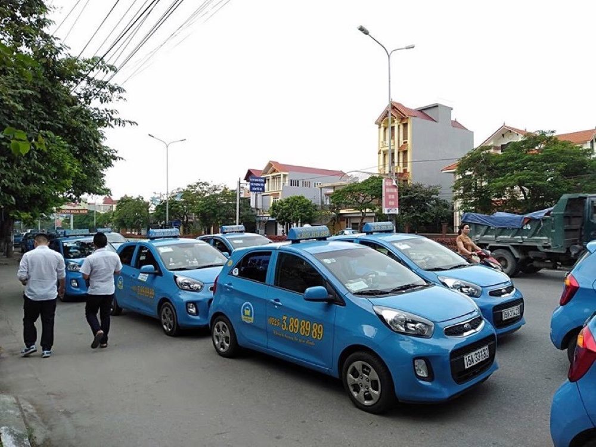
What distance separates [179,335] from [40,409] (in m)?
2.80

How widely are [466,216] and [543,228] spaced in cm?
246

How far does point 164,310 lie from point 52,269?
1814 mm

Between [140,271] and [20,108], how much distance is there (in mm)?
4599

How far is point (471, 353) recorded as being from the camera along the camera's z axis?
4.12 m

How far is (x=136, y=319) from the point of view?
29.0 ft

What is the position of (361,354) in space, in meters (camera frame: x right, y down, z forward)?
(0.58, 1.19, 4.16)

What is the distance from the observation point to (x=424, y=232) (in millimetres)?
39625

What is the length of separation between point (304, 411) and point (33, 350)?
4436mm

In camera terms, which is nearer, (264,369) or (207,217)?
(264,369)

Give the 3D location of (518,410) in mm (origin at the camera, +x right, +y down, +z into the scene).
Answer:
(1982, 1682, 4117)

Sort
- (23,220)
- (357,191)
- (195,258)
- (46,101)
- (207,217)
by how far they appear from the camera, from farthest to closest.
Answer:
(207,217) > (357,191) > (23,220) > (46,101) > (195,258)

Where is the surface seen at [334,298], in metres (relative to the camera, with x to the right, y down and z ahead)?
(0.36, 0.74, 4.51)

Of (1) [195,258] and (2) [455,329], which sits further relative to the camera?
(1) [195,258]

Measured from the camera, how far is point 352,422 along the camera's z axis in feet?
13.1

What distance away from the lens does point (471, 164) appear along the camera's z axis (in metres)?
29.6

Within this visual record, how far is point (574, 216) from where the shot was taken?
12336 millimetres

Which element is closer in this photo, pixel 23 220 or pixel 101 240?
pixel 101 240

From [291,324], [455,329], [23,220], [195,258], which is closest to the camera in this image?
[455,329]

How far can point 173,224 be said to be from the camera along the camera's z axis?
4559 cm

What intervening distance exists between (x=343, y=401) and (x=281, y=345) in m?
0.97

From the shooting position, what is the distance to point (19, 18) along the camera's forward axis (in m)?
10.2

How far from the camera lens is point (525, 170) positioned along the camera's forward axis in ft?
86.0
